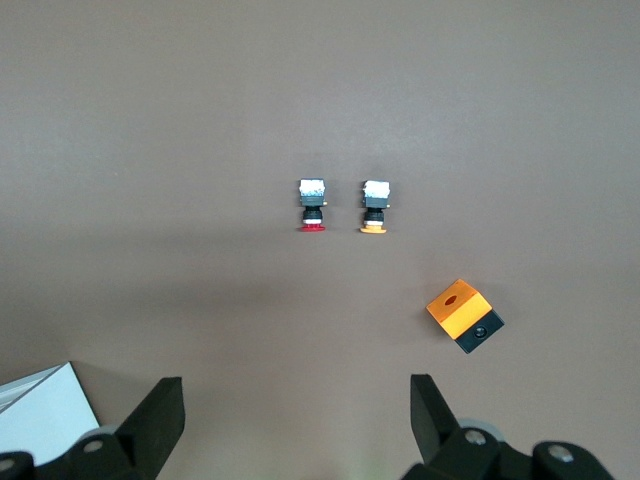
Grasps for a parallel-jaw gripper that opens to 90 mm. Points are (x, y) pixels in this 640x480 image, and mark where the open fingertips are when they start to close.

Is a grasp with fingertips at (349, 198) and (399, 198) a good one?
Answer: Yes

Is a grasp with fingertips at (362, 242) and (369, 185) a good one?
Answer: No

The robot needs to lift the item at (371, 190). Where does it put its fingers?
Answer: [[356, 206], [391, 206]]

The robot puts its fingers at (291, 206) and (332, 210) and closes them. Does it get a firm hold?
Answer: Yes

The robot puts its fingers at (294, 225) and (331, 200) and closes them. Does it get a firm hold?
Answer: Yes

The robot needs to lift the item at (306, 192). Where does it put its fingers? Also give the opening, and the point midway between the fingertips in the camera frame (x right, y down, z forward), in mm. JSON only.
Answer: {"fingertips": [[295, 207], [329, 206]], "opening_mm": 51, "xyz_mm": [-15, -53, 584]}

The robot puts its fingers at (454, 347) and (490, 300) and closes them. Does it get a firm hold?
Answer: Yes

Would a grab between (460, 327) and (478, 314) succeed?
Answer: No

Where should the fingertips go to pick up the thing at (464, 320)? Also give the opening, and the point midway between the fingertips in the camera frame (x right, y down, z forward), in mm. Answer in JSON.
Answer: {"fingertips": [[442, 336], [488, 297]], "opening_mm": 90, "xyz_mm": [213, 113, 576]}

